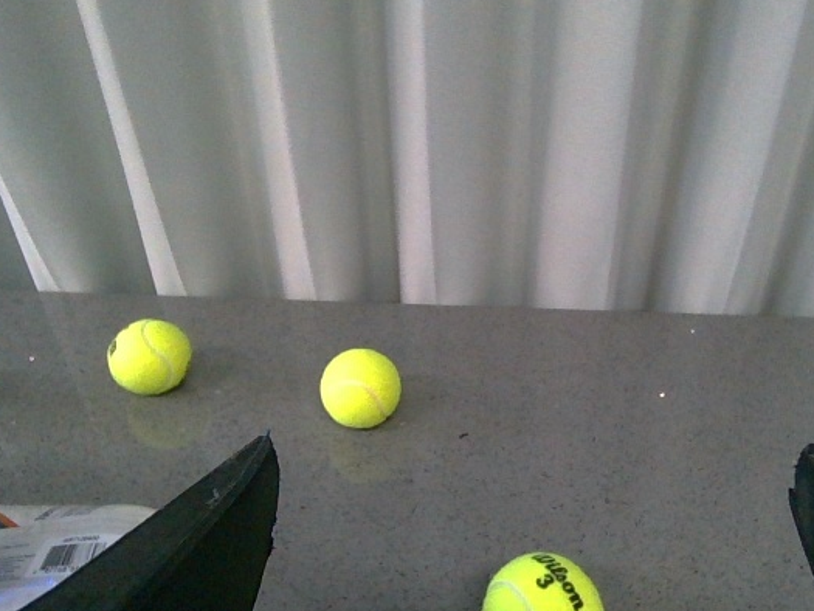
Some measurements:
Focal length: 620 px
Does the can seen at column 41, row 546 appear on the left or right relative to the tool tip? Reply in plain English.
The can seen at column 41, row 546 lies to the gripper's left.
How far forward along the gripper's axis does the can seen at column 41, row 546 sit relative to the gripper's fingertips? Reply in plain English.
Only counting the approach direction, the can seen at column 41, row 546 is forward of the fingertip plane by 14.2 cm.
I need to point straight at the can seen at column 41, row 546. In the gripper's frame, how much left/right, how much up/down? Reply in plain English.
To center the can seen at column 41, row 546 on the tool axis, the gripper moves 23.7 cm left and 19.5 cm down.
